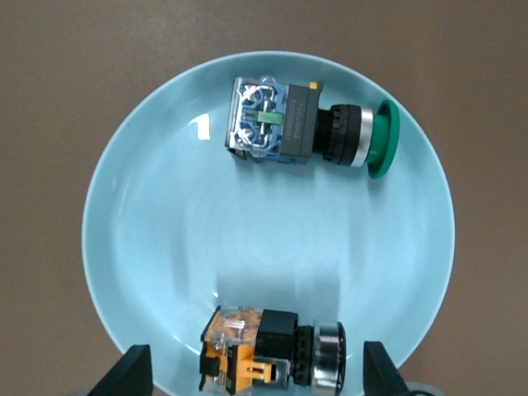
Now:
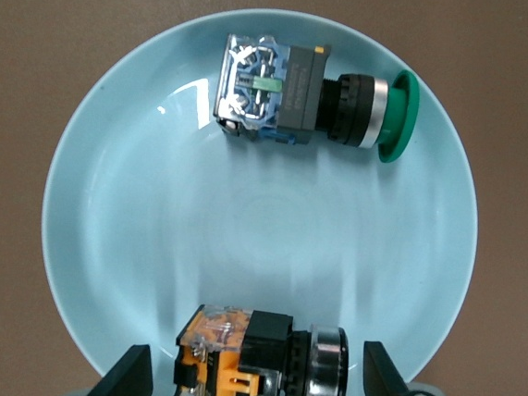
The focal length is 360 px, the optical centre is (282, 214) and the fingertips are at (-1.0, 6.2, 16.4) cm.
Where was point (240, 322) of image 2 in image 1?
[253, 320]
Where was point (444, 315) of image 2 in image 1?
[429, 307]
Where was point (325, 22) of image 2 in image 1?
[318, 60]
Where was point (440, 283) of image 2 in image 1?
[425, 280]
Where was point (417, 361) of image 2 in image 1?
[407, 347]
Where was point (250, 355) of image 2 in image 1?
[263, 347]
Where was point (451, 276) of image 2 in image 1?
[434, 273]
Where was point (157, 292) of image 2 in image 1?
[179, 295]
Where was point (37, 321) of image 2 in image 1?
[78, 323]
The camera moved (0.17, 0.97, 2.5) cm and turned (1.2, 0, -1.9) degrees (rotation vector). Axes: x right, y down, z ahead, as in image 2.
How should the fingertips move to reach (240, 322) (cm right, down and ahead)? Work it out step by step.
Same point in image 1: (253, 320)
Lens distortion: small
Without the rotation = (253, 320) rotated by (-1.2, 0, 1.9) degrees = (249, 327)
Parallax in x = 249 - 240 = 9 px, too small to triangulate
Estimated depth ~ 15.6 cm
Right of the camera = (x - centre x) * depth / focal length = (240 - 282) * 15.6 / 360 = -1.8 cm
Down from the camera = (y - centre y) * depth / focal length = (322 - 214) * 15.6 / 360 = 4.7 cm
From the fingertips = (right, down, depth) - fingertips = (-1.8, 4.7, 15.6) - (-1.0, 6.2, 16.4) = (-0.8, -1.5, -0.8) cm
If I closed now, would that point be between the fingertips? maybe
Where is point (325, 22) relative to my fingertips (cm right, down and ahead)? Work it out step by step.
Same point in image 1: (318, 60)
Lens distortion: small
Without the rotation = (318, 60) rotated by (-1.2, 0, 1.9) degrees = (323, 70)
Parallax in y = 70 - 22 = 48 px
Pixels from centre = 70 - 214 = -144 px
Depth = (focal length * move down - pixels from centre * move ahead) / parallax = (360 * 0.97 - (-144) * 2.5) / 48 = (349.2 - (-360)) / 48 = 709.2 / 48 = 14.8 cm
Right of the camera = (x - centre x) * depth / focal length = (325 - 282) * 14.8 / 360 = 1.8 cm
Down from the camera = (y - centre y) * depth / focal length = (22 - 214) * 14.8 / 360 = -7.9 cm
From the fingertips = (right, down, depth) - fingertips = (1.8, -7.9, 14.8) - (-1.0, 6.2, 16.4) = (2.8, -14.1, -1.6) cm
If I closed now, would that point be between the fingertips? no
